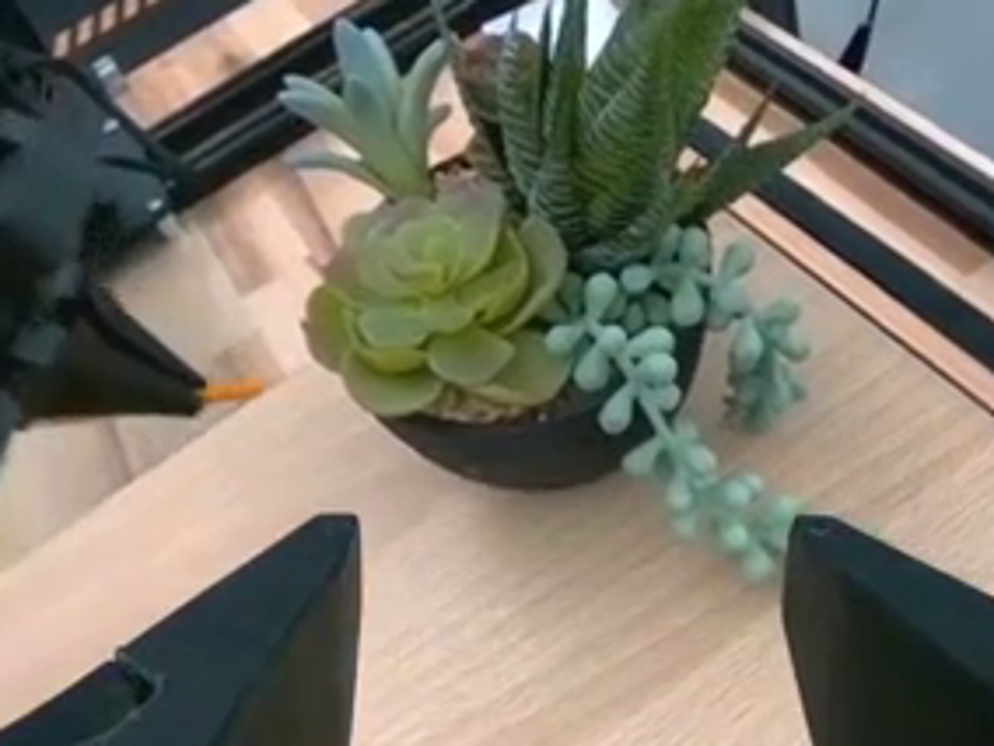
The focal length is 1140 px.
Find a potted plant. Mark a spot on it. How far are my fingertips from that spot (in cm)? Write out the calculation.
Where the fingertips would meet: pixel (586, 560), depth ≈ 10.9 cm
Potted plant: pixel (523, 302), depth ≈ 26.9 cm
Ahead = object depth - fingertip depth = 26.9 - 10.9 = 16.0 cm
Right of the fingertips ≈ 0.1 cm
Down from the fingertips ≈ -3.3 cm
Straight-line distance = sqrt(ahead^2 + right^2 + down^2) = sqrt(16.0^2 + 0.1^2 + (-3.3)^2) = 16.3 cm
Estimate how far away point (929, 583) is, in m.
0.089
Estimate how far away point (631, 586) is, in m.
0.297
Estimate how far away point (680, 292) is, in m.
0.268
